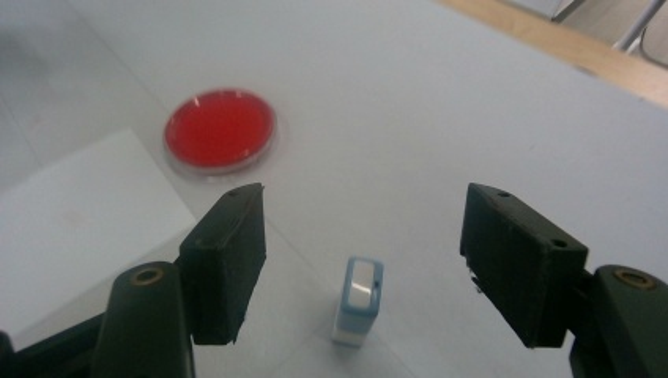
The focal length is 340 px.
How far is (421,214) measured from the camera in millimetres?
218

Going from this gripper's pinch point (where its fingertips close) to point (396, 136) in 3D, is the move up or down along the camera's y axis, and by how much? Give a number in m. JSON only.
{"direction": "up", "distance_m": 0.046}

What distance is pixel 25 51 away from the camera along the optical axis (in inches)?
12.40

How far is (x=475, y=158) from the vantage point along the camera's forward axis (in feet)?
0.807

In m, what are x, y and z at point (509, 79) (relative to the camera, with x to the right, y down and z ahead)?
(0.154, -0.095, 0.297)

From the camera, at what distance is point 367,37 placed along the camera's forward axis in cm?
33.2

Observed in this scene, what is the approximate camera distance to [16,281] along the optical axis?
0.629ft

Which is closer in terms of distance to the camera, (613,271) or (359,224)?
(613,271)

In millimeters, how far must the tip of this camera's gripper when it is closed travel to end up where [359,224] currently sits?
104

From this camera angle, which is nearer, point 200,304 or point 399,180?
point 200,304

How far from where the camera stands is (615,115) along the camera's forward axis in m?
0.272

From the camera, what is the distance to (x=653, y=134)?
0.856 ft

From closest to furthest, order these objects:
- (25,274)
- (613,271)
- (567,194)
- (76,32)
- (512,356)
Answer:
(613,271), (512,356), (25,274), (567,194), (76,32)

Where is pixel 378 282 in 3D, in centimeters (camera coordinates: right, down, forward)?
(1.8, 3.6, 13.2)

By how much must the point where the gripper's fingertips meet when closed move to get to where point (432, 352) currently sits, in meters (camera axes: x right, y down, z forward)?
(0.042, 0.076, 0.060)

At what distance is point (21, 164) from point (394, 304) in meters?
0.271

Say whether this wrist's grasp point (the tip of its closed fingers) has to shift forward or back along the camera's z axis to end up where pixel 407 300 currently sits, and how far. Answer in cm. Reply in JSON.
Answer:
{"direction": "forward", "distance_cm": 7.5}

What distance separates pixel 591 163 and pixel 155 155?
315 millimetres

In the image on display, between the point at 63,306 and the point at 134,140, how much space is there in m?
0.121

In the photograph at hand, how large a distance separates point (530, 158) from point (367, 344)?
0.176m

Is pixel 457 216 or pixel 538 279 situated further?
pixel 457 216

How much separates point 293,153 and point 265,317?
0.115m

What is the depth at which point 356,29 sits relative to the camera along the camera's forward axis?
0.340 meters

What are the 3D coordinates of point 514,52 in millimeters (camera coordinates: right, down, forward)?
(171, -128, 320)

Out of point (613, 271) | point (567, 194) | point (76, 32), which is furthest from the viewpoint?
point (76, 32)

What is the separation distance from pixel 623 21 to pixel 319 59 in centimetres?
178.8

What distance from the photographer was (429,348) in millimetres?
174
